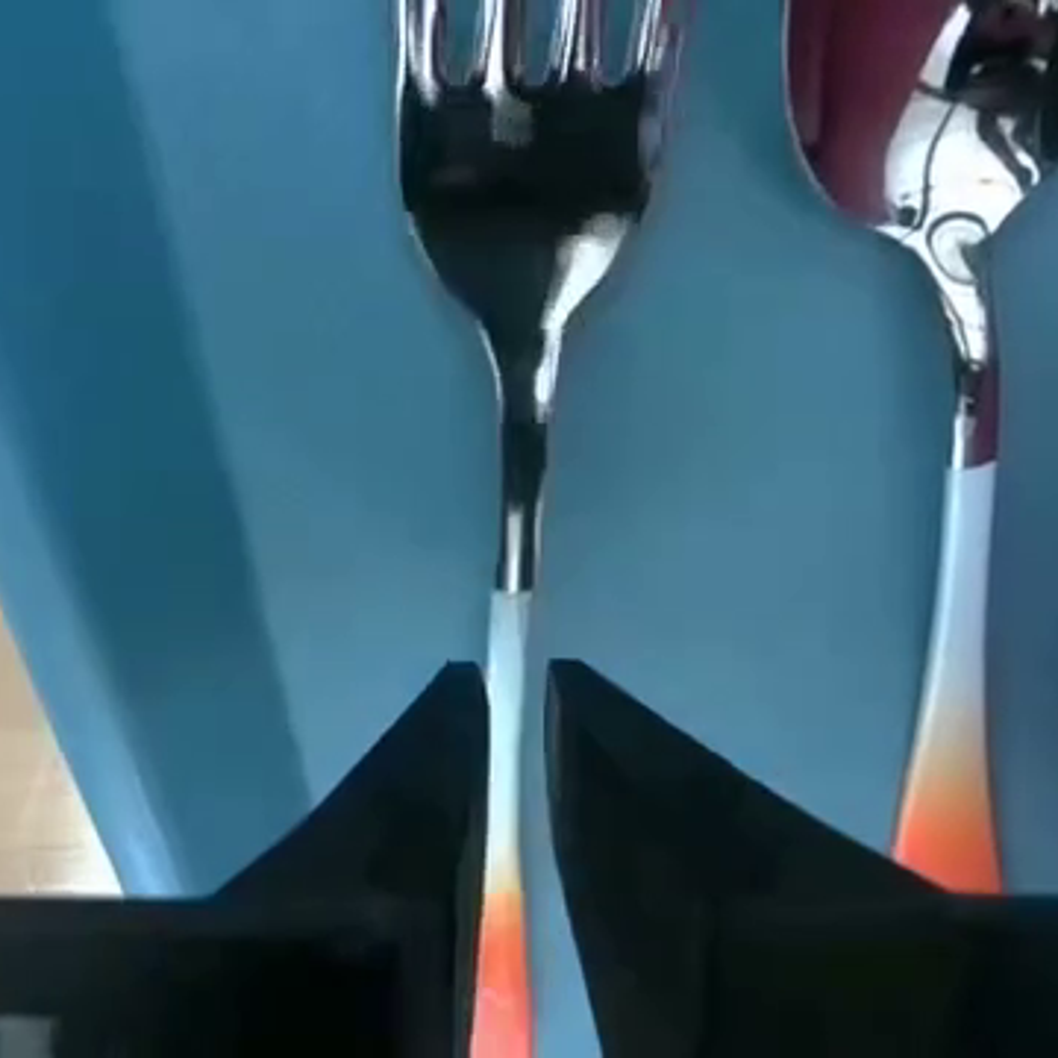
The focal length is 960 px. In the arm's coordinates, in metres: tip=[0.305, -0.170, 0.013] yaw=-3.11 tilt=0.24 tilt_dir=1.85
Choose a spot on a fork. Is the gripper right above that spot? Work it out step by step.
Fork: at (530, 148)
Where the gripper would land: (480, 607)
Error right in the image: about 0.002 m
Error up in the image: about 0.058 m
Image right, in the arm's axes = (cos(yaw), sin(yaw)) = (cos(-3.11), sin(-3.11)) = (-1.000, -0.032)
Image up, in the arm's axes = (-sin(yaw), cos(yaw)) = (0.032, -1.000)
Move = error right * image right + error up * image up = 0.002 * (-1.000, -0.032) + 0.058 * (0.032, -1.000) = (0.000, -0.058) m
Goal = tip + move = (0.305, -0.170) + (0.000, -0.058) = (0.305, -0.228) m
Distance to move = sqrt(0.000^2 + (-0.058)^2) = 0.058 m
Lined up (within 0.02 m)? 0.058 >= 0.02, so no
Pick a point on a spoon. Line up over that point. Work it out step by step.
Spoon: at (953, 92)
Where the gripper would land: (480, 607)
Error right in the image: about 0.039 m
Error up in the image: about 0.063 m
Image right, in the arm's axes = (cos(yaw), sin(yaw)) = (cos(-3.11), sin(-3.11)) = (-1.000, -0.032)
Image up, in the arm's axes = (-sin(yaw), cos(yaw)) = (0.032, -1.000)
Move = error right * image right + error up * image up = 0.039 * (-1.000, -0.032) + 0.063 * (0.032, -1.000) = (-0.037, -0.064) m
Goal = tip + move = (0.305, -0.170) + (-0.037, -0.064) = (0.268, -0.234) m
Distance to move = sqrt((-0.037)^2 + (-0.064)^2) = 0.074 m
Lined up to begin with (within 0.02 m)? 0.074 >= 0.02, so no
